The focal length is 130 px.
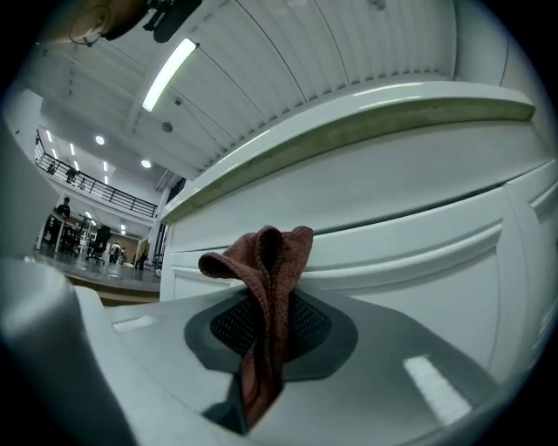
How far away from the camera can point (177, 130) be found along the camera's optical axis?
178.9 cm

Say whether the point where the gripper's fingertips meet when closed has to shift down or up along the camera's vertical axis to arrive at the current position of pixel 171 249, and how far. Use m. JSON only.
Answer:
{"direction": "down", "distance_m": 0.025}

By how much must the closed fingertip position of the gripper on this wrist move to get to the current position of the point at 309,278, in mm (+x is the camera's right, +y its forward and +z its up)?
(35, 4, 0)

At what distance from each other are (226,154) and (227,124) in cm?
63.8

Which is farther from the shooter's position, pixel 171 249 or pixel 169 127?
pixel 169 127

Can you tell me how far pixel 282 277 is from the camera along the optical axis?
0.088 metres

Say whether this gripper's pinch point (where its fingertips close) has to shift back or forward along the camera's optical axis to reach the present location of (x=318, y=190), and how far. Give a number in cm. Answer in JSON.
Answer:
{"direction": "forward", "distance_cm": 2.7}

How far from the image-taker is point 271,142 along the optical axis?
147mm

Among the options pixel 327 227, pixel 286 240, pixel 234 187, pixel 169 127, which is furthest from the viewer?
pixel 169 127

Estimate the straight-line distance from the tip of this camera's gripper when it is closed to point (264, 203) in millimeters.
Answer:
94

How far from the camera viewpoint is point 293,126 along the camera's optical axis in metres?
0.137

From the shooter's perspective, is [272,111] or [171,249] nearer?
[171,249]

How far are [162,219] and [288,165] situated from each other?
0.394 metres

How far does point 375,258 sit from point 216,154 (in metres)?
3.167

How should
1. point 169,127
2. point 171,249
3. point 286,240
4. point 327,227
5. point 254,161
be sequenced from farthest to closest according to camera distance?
point 169,127, point 171,249, point 254,161, point 327,227, point 286,240

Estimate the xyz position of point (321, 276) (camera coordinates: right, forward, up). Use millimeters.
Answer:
(38, 106, -50)

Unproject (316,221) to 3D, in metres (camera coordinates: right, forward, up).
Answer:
(0.037, 0.124, -0.003)

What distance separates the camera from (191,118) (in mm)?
1669

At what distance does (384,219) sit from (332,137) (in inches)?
3.96

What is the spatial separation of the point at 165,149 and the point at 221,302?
136.68 inches

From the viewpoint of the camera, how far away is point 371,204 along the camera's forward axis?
0.334 ft

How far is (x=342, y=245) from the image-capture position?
105 mm

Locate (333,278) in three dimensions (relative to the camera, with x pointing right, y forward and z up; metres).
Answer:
(0.047, 0.101, -0.050)

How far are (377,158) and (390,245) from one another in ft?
0.285

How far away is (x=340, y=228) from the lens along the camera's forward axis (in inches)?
4.38

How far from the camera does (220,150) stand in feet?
8.022
